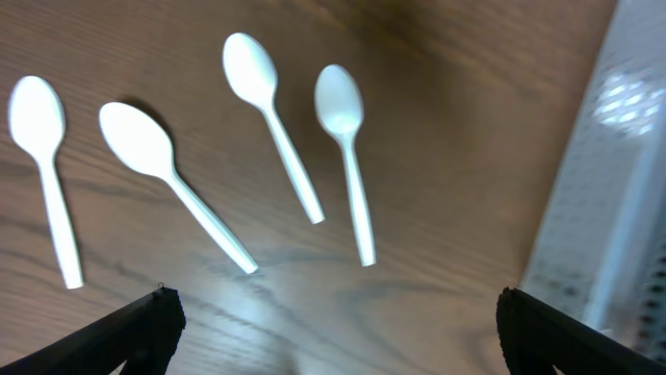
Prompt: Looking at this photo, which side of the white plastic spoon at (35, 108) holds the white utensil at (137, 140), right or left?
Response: Right

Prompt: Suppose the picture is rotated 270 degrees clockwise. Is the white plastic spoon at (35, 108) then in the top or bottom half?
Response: Bottom

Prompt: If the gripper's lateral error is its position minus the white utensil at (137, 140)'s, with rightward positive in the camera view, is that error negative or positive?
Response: Positive

